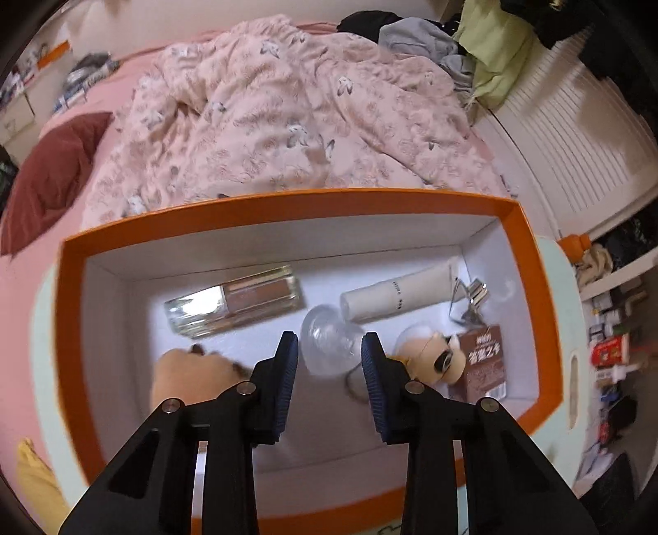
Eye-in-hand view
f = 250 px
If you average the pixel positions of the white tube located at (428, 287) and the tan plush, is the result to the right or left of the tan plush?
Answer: right
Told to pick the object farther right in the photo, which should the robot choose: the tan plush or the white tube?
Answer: the white tube
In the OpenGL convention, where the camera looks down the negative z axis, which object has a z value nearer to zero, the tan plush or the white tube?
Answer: the tan plush
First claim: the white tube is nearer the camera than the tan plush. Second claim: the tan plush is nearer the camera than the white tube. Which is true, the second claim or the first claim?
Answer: the second claim
